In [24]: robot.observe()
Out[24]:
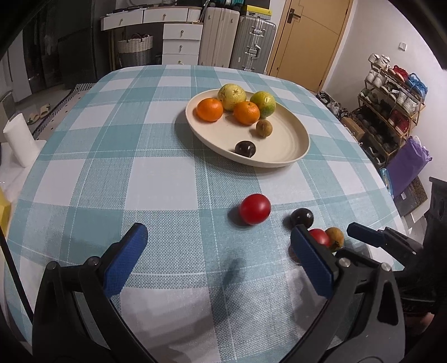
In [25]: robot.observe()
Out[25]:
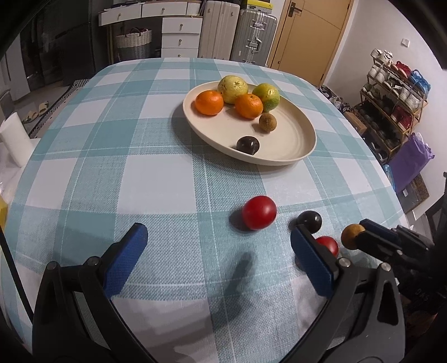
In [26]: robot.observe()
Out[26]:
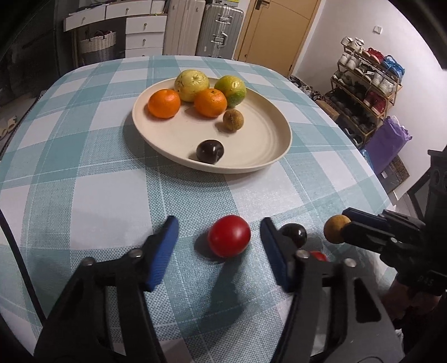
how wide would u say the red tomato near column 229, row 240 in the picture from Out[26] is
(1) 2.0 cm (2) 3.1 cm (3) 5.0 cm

2

